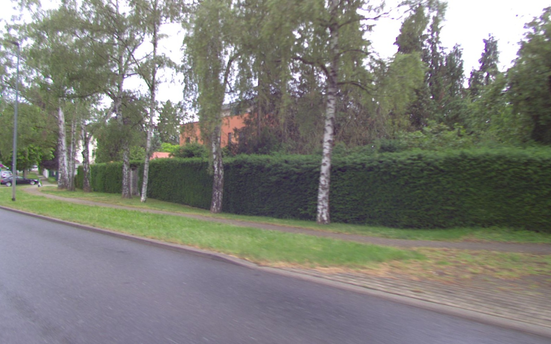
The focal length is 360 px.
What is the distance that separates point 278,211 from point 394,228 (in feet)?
17.4

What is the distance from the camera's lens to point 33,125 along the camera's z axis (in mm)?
37996

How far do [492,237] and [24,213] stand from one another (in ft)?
53.1

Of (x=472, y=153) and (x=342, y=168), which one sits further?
(x=342, y=168)

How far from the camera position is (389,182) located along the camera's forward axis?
12.9 m

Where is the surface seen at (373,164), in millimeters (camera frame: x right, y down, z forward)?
(3575, -266, 13259)

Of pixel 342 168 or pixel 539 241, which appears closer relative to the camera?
pixel 539 241

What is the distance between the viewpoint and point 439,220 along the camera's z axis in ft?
39.5

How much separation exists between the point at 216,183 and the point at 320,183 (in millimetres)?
6824

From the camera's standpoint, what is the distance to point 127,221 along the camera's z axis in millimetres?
10628

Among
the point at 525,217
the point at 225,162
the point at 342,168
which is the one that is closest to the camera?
the point at 525,217

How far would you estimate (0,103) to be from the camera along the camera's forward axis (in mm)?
34299

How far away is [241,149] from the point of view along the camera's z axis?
2220cm

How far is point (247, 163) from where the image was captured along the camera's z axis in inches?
691

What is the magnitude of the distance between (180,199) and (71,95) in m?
8.64

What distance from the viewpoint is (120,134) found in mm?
20992

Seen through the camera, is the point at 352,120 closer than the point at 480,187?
No

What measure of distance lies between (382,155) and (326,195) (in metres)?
2.63

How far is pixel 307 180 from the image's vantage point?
15150 mm

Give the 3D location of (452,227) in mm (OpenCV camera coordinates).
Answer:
(5719, 1748, 11762)

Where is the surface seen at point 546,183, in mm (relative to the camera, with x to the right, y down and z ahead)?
(7656, 313, 10298)

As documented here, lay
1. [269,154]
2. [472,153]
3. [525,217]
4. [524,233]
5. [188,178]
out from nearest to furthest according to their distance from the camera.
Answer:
[524,233]
[525,217]
[472,153]
[269,154]
[188,178]

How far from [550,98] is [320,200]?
8390mm
